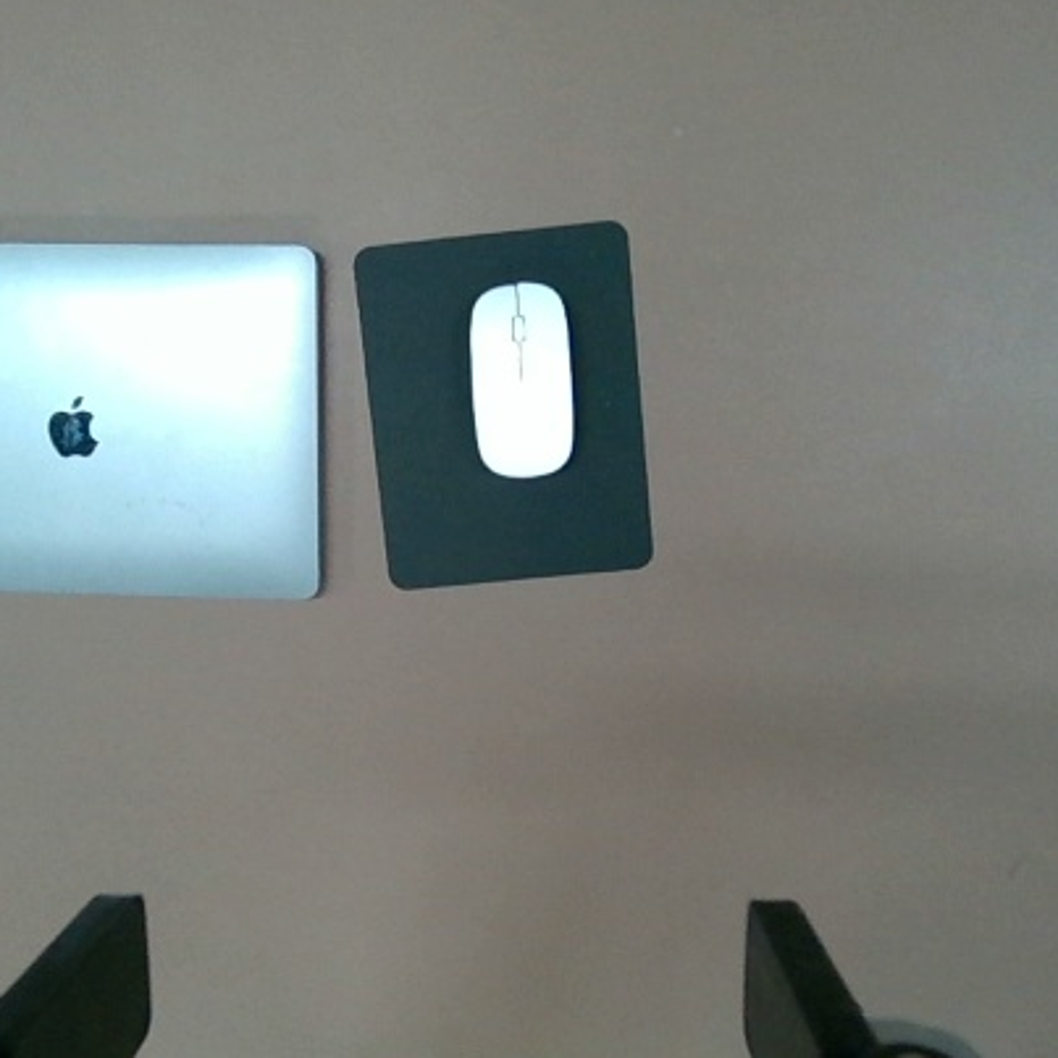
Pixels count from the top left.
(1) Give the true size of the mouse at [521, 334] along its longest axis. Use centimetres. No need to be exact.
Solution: About 12 centimetres
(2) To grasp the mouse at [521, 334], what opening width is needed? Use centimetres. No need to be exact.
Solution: About 6 centimetres
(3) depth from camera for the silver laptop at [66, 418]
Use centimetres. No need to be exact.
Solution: About 62 centimetres
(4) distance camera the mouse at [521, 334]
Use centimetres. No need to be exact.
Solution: About 60 centimetres
